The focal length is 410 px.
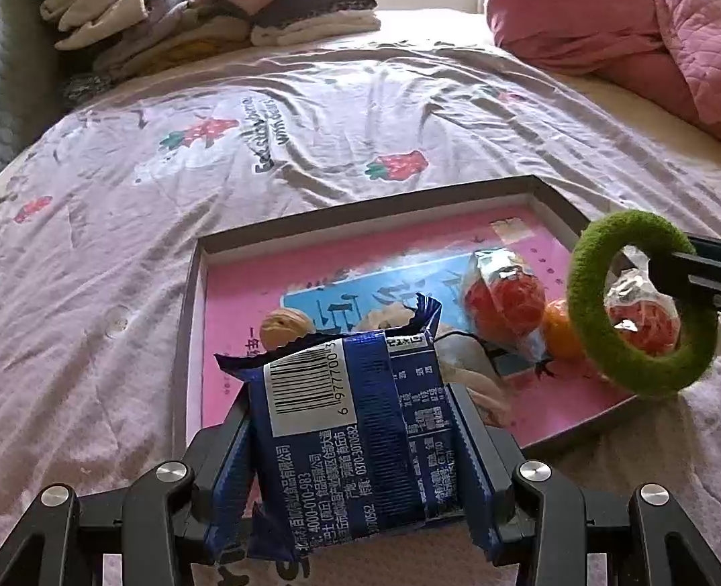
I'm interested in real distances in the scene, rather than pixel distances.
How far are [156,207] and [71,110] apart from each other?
91.1 centimetres

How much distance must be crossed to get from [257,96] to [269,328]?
511 mm

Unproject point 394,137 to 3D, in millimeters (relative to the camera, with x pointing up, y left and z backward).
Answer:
(186, -41, -474)

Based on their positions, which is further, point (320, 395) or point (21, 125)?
point (21, 125)

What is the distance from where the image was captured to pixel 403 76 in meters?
0.62

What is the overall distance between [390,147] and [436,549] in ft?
1.34

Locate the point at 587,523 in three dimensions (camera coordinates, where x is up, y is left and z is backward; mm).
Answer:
(-46, -44, -63)

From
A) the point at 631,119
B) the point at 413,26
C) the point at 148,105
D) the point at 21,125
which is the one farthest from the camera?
the point at 413,26

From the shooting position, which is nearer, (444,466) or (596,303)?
(444,466)

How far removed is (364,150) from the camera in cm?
45.4

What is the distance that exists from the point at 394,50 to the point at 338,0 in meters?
0.48

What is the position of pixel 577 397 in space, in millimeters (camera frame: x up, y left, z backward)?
(-61, -126, -212)

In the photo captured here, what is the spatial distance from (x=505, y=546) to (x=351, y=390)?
5.3cm

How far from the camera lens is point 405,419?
0.10 metres

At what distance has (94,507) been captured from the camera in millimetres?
64

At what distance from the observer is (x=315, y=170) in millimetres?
425

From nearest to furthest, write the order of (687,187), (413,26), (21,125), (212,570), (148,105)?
(212,570) → (687,187) → (148,105) → (21,125) → (413,26)

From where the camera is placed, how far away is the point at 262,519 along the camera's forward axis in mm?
90

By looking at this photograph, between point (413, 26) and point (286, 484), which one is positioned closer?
point (286, 484)

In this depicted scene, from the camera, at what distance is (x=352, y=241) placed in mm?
336

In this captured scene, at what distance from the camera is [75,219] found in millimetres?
397

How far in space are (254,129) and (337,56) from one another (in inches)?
13.74

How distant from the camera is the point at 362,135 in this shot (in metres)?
0.48
